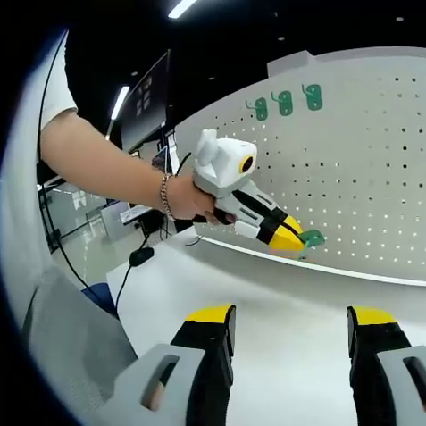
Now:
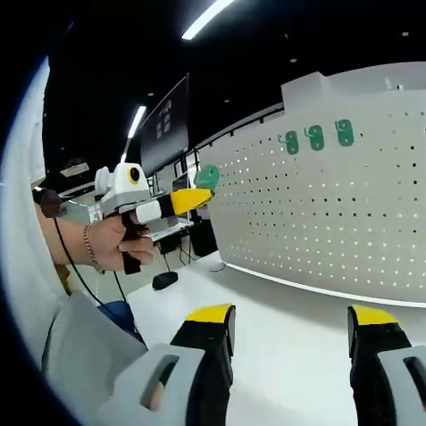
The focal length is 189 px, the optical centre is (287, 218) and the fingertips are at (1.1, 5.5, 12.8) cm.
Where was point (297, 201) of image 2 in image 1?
[266, 168]
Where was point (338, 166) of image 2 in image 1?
[308, 131]
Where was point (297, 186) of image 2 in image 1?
[265, 152]
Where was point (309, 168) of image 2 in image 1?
[277, 134]
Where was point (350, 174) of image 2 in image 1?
[320, 139]
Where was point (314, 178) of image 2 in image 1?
[282, 143]
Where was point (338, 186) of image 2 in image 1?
[307, 151]
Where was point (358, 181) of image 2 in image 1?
[328, 146]
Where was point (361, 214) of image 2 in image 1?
[331, 181]
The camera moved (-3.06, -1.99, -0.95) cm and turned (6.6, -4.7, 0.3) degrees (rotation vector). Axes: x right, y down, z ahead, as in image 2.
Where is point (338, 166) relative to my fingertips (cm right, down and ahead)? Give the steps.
Match in image 1: (308, 131)
Lens distortion: too large to triangulate
Depth: about 29.7 cm
Right of the camera: about 8.5 cm
Down from the camera: about -8.6 cm
Offset = (right, down, depth) - fingertips = (8.5, -8.6, 29.7) - (1.1, 5.5, 12.8) = (7.4, -14.1, 16.9) cm
Would the fingertips close on that exact spot? no
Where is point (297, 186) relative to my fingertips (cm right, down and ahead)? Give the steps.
Match in image 1: (265, 152)
Lens distortion: too large to triangulate
Depth: about 35.4 cm
Right of the camera = (x - centre x) * depth / focal length = (297 - 287) * 35.4 / 189 = 1.9 cm
Down from the camera = (y - centre y) * depth / focal length = (186 - 218) * 35.4 / 189 = -6.0 cm
Offset = (right, down, depth) - fingertips = (1.9, -6.0, 35.4) - (1.1, 5.5, 12.8) = (0.8, -11.5, 22.6) cm
Would the fingertips close on that exact spot? no
